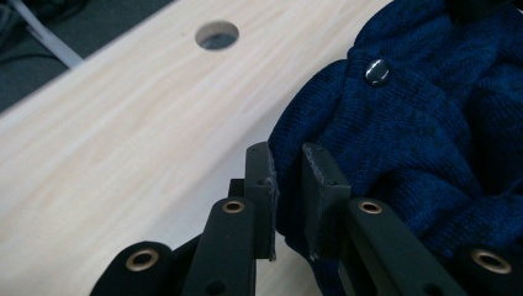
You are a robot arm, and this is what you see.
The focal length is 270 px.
Judging by the image, how wide do you think the dark button is (millimetres)? Return JSON. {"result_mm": 11}
What's the as-the-crow-flies distance from the blue fabric at (420, 135) to the dark button at (378, 70) (millimetres)? Return JSON. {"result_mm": 32}
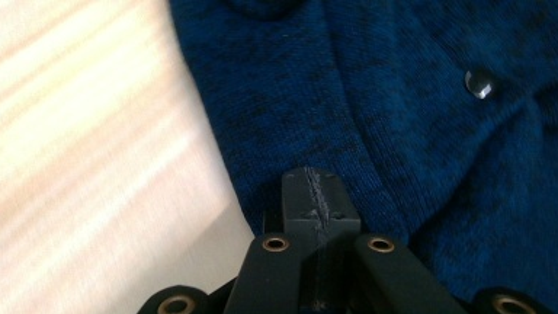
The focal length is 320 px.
What's the as-the-crow-flies distance from the blue fabric at (330, 76) to the dark button at (480, 80) (millimetres)? Return JSON. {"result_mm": 63}
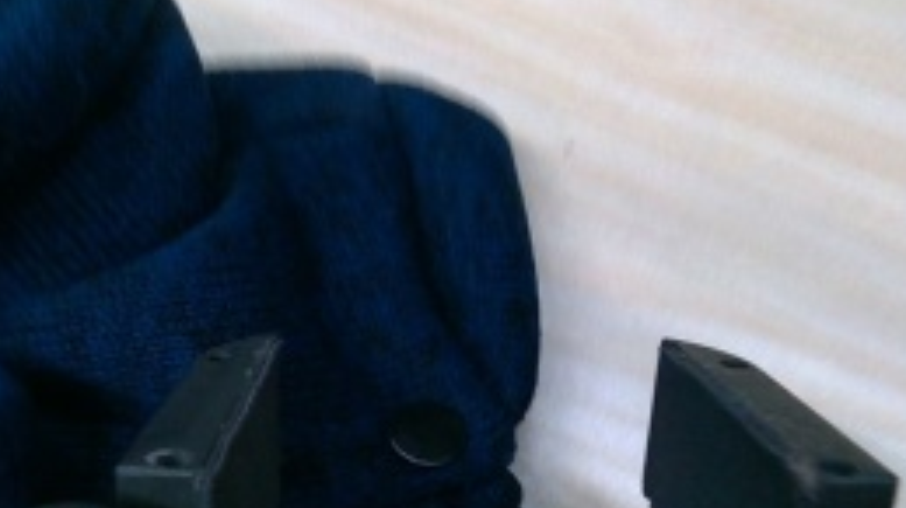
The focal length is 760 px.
What's the as-the-crow-flies distance from the blue fabric at (61, 197) to the dark button at (432, 432) (millimetres)? Return JSON. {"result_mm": 86}
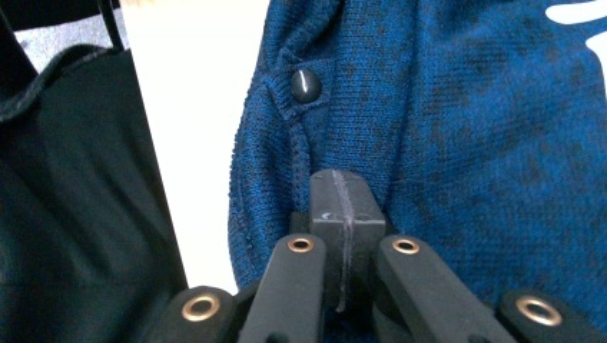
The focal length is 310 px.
What's the as-the-crow-flies distance from the blue fabric at (458, 110) to the dark button at (307, 86) (millimetres)? Return JSON. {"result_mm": 59}
